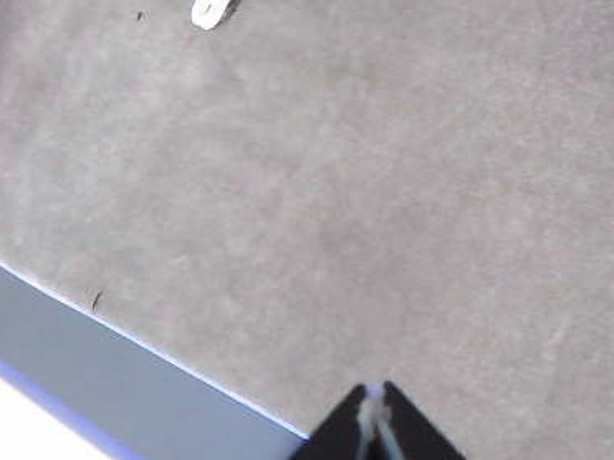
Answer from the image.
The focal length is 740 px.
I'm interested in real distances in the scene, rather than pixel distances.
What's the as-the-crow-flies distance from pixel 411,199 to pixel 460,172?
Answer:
2.4 cm.
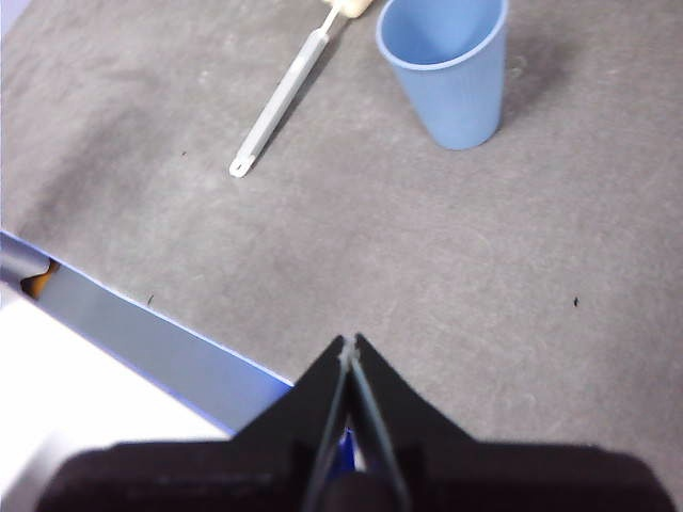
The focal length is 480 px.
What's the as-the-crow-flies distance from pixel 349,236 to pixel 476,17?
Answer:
18.0 cm.
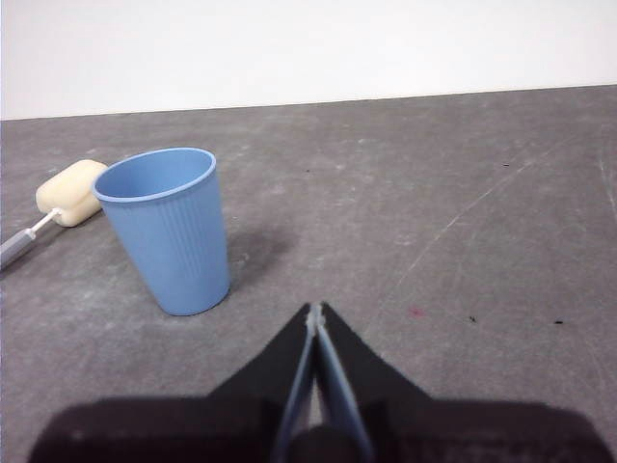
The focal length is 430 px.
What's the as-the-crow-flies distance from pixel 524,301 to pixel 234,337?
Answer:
20.0 cm.
